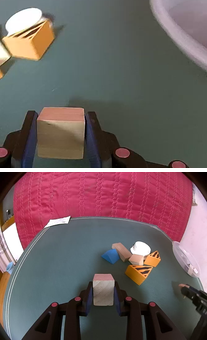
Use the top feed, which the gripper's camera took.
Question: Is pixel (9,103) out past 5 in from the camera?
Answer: yes

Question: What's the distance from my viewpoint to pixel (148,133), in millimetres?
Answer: 148 mm

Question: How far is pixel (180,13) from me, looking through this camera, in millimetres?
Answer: 238 mm

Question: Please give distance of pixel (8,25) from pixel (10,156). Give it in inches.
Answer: 8.0 in

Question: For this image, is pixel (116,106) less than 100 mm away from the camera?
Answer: no

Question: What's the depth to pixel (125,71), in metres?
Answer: 0.187 m

